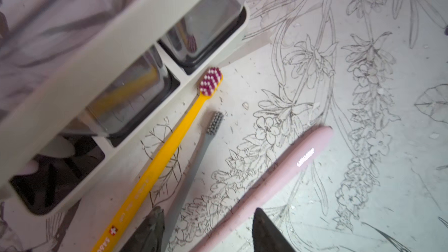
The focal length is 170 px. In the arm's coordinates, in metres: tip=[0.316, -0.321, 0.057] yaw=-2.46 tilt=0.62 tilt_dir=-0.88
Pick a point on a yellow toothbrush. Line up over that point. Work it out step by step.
Yellow toothbrush: pixel (212, 79)
Where the gripper would land: (208, 195)
Gap right in the image ≈ 0.002 m
Gap up in the image ≈ 0.087 m
Image right, in the arm's axes = (cos(yaw), sin(yaw)) = (cos(-2.46), sin(-2.46)) = (-0.777, -0.630)
Image up, in the arm's axes = (-sin(yaw), cos(yaw)) = (0.630, -0.777)
Move = gap right × image right + gap up × image up = 0.002 × (-0.777, -0.630) + 0.087 × (0.630, -0.777) = (0.053, -0.069) m
Target = tip + move = (0.316, -0.321) + (0.053, -0.069) = (0.369, -0.390) m
Length of the move = √(0.053² + (-0.069)²) = 0.087 m
Lined up before moving (within 0.02 m)? 0.087 ≥ 0.02, so no
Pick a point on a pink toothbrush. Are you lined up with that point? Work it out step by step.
Pink toothbrush: pixel (313, 143)
Where the gripper would land: (208, 195)
Gap right in the image ≈ 0.088 m
Gap up in the image ≈ 0.040 m
Image right, in the arm's axes = (cos(yaw), sin(yaw)) = (cos(-2.46), sin(-2.46)) = (-0.777, -0.630)
Image up, in the arm's axes = (-sin(yaw), cos(yaw)) = (0.630, -0.777)
Move = gap right × image right + gap up × image up = 0.088 × (-0.777, -0.630) + 0.040 × (0.630, -0.777) = (-0.043, -0.087) m
Target = tip + move = (0.316, -0.321) + (-0.043, -0.087) = (0.273, -0.408) m
Length of the move = √((-0.043)² + (-0.087)²) = 0.097 m
Lined up (within 0.02 m)? 0.097 ≥ 0.02, so no
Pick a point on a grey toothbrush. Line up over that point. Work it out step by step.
Grey toothbrush: pixel (175, 208)
Where the gripper would land: (208, 195)
Gap right in the image ≈ -0.027 m
Gap up in the image ≈ -0.010 m
Image right, in the arm's axes = (cos(yaw), sin(yaw)) = (cos(-2.46), sin(-2.46)) = (-0.777, -0.630)
Image up, in the arm's axes = (-sin(yaw), cos(yaw)) = (0.630, -0.777)
Move = gap right × image right + gap up × image up = -0.027 × (-0.777, -0.630) + (-0.010) × (0.630, -0.777) = (0.015, 0.025) m
Target = tip + move = (0.316, -0.321) + (0.015, 0.025) = (0.331, -0.296) m
Length of the move = √(0.015² + 0.025²) = 0.029 m
Lined up before moving (within 0.02 m)? 0.029 ≥ 0.02, so no
